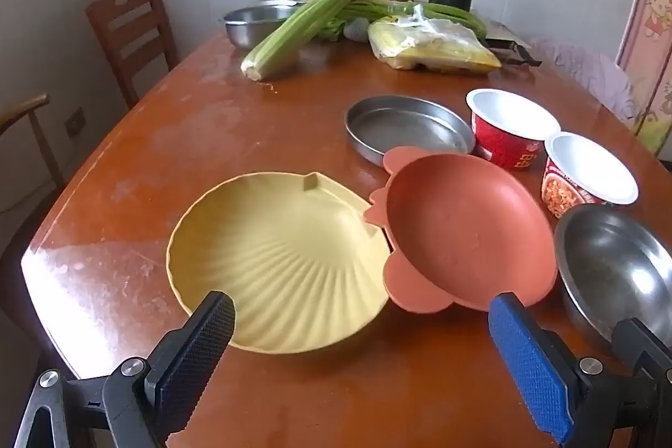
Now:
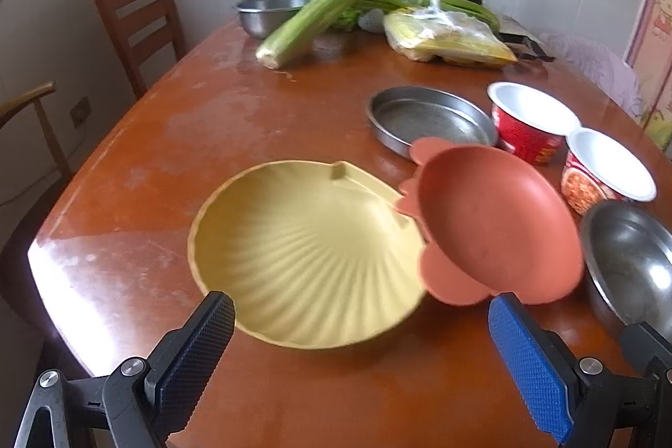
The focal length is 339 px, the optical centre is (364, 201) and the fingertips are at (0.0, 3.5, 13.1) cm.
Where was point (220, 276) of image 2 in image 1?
[193, 285]
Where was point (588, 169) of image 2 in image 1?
[565, 174]
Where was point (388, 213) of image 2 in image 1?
[358, 222]
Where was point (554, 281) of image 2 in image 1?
[527, 288]
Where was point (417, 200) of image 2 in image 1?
[386, 209]
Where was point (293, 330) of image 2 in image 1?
[261, 336]
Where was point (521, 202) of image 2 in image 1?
[495, 209]
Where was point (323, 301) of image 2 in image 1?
[292, 308]
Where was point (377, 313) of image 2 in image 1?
[343, 319]
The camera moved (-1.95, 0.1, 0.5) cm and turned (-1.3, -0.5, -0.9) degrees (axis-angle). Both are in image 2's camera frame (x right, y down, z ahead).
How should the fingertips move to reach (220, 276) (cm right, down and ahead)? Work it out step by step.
In image 1: (193, 285)
Lens distortion: too large to triangulate
Depth ≈ 18.8 cm
Right of the camera ≈ -8.7 cm
Down from the camera ≈ 4.5 cm
From the fingertips = (right, down, depth) - fingertips = (-8.7, 4.5, 18.8) - (0.0, 3.5, 13.1) = (-8.7, 1.0, 5.7) cm
Would the fingertips close on that exact spot? no
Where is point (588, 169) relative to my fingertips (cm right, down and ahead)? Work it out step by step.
In image 1: (565, 174)
Lens distortion: too large to triangulate
Depth ≈ 25.0 cm
Right of the camera ≈ 19.7 cm
Down from the camera ≈ -2.8 cm
From the fingertips = (right, down, depth) - fingertips = (19.7, -2.8, 25.0) - (0.0, 3.5, 13.1) = (19.7, -6.3, 11.9) cm
Would the fingertips close on that exact spot? no
